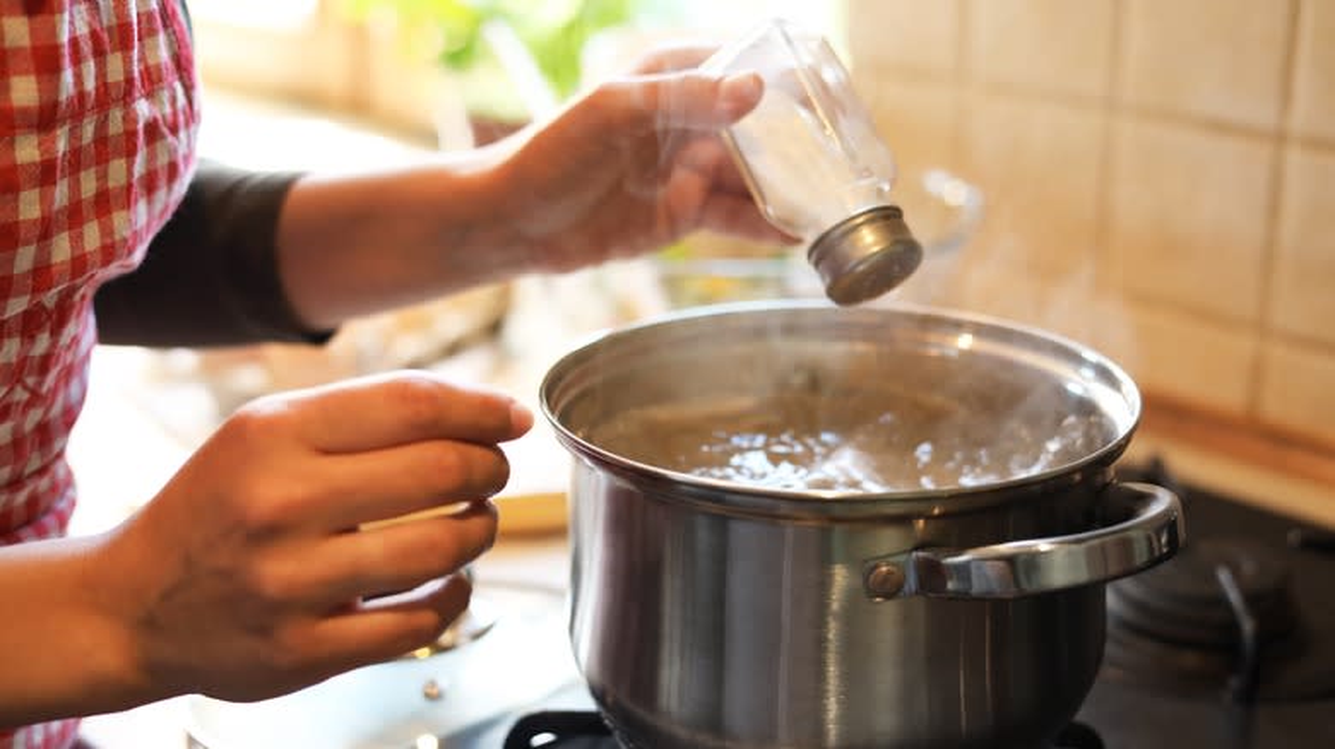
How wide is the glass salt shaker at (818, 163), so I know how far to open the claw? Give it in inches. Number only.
2.1

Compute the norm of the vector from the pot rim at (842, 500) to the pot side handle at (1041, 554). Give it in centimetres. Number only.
6.5

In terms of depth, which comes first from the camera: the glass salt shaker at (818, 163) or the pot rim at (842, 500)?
pot rim

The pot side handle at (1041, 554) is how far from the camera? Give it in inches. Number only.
29.6

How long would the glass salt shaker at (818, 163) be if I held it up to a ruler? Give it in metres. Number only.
0.111

